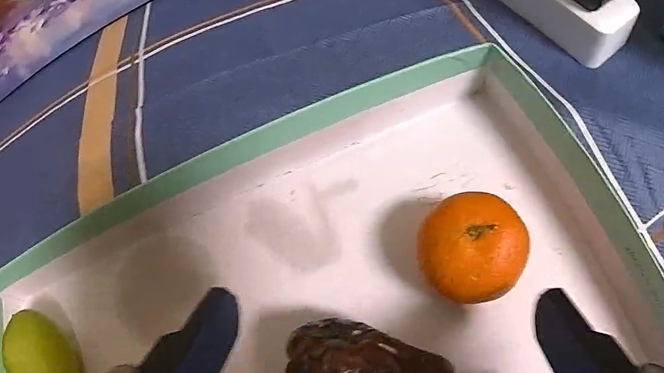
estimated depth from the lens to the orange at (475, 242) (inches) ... 4.8
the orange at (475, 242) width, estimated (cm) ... 3.7
